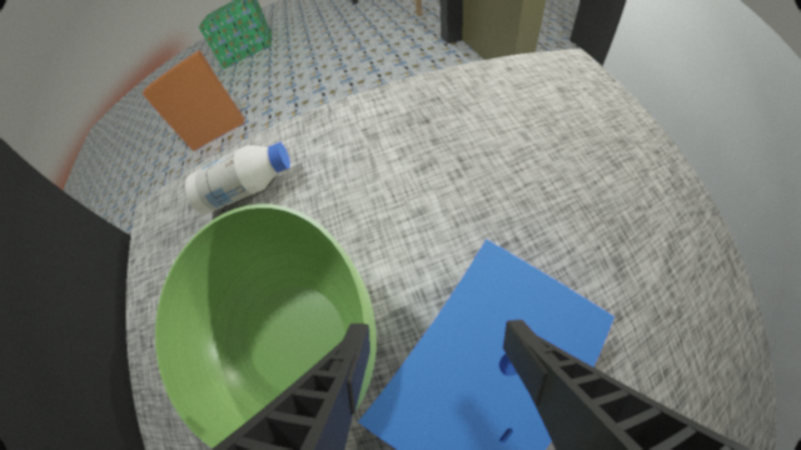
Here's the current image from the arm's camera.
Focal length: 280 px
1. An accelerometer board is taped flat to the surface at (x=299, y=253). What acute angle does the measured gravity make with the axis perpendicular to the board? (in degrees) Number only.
59
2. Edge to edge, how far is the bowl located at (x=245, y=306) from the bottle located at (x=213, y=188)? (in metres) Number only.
0.07
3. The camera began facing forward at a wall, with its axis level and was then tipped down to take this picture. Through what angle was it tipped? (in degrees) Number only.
64
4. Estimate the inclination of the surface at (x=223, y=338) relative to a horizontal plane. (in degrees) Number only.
51
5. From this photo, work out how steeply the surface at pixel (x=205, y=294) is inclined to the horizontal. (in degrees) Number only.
70
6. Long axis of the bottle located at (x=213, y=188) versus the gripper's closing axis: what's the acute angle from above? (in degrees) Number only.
18
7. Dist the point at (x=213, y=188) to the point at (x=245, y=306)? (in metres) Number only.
0.12
